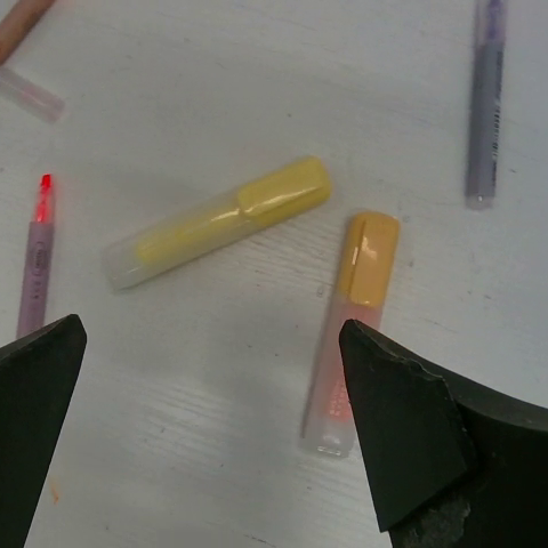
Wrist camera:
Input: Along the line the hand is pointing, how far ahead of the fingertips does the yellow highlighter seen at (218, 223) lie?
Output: Roughly 7.8cm.
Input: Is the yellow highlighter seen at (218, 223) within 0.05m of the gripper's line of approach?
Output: yep
